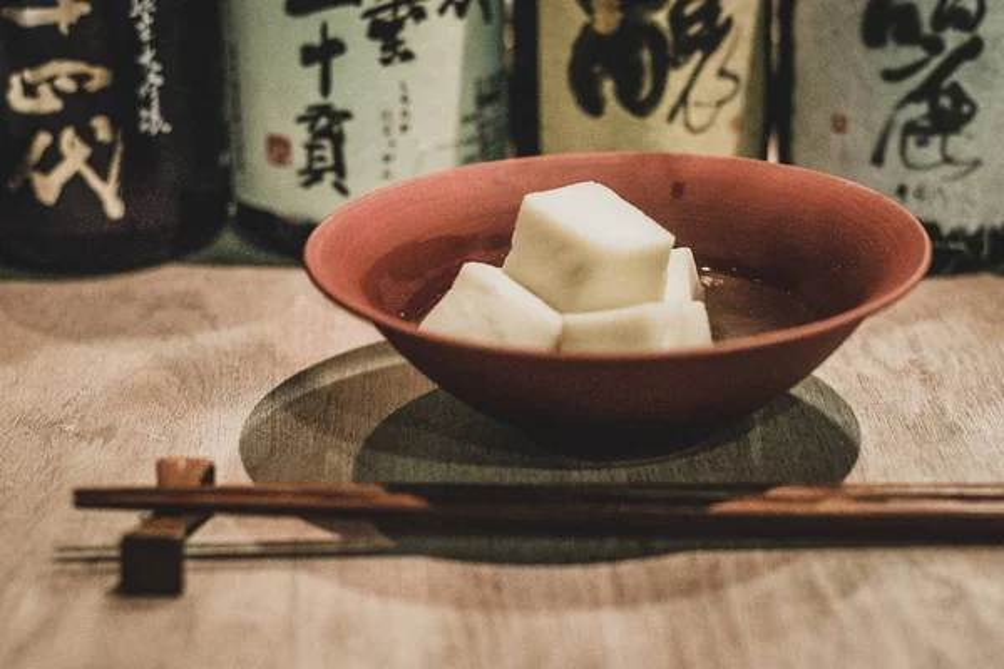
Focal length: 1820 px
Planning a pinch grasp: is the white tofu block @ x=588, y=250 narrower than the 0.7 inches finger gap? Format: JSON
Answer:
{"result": false}
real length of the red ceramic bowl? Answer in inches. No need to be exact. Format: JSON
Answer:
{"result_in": 6}
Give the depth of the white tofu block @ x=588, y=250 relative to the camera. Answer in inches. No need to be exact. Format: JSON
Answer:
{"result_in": 17}
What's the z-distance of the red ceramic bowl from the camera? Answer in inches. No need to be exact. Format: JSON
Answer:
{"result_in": 20}
